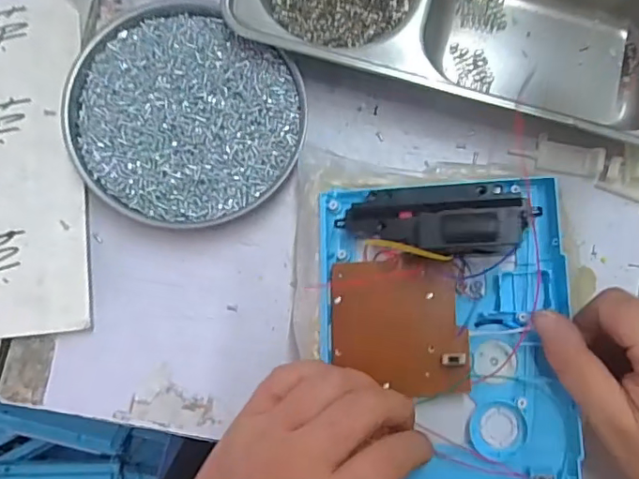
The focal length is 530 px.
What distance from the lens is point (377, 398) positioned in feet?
0.815

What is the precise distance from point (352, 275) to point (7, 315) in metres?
0.206

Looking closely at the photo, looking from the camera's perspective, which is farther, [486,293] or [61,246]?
[61,246]

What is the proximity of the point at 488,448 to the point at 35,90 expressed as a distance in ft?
1.121

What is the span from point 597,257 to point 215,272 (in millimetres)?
246

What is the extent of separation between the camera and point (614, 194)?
1.072 feet

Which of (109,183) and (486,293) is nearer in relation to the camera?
(486,293)

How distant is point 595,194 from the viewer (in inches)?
12.99

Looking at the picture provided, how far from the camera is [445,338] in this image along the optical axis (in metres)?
0.275

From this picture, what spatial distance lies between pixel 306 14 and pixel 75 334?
24.0cm

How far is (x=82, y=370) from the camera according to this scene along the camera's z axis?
34.4cm

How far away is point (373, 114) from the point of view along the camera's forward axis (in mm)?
351

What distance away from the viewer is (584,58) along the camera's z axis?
1.115 feet

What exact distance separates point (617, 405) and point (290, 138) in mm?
234

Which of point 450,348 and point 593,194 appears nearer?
point 450,348

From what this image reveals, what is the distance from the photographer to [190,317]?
343 millimetres

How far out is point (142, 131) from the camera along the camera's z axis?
34.4 centimetres

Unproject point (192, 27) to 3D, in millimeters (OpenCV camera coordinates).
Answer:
(-75, -130, 348)

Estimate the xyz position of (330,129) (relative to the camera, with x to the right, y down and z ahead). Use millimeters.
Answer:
(9, -70, 347)

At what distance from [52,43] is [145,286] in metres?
0.161

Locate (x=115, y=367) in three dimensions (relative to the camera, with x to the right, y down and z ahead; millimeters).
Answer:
(-119, 78, 341)
